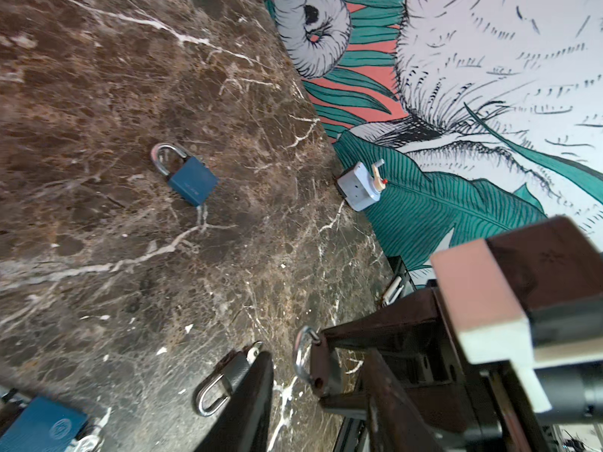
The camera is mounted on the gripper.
Question: Can you tell how far the spot at pixel column 80, row 162 is from the camera? Reply in plain English.
Answer: The distance between the lens and the spot at pixel column 80, row 162 is 23.4 cm.

Question: Guess how far the spot at pixel column 50, row 193 is from the lens. Reply in plain English.
Answer: The spot at pixel column 50, row 193 is at a depth of 21.5 cm.

Question: What is the true 3D distance from the spot at pixel column 472, row 351 to the spot at pixel column 418, row 226? Reply in plain English.
Answer: A string stretched from the spot at pixel column 472, row 351 to the spot at pixel column 418, row 226 would measure 61.9 cm.

Question: Find the distance between the spot at pixel column 156, row 382 and the spot at pixel column 46, row 435. Reply in plain English.
Answer: Measured point to point, the spot at pixel column 156, row 382 and the spot at pixel column 46, row 435 are 7.0 cm apart.

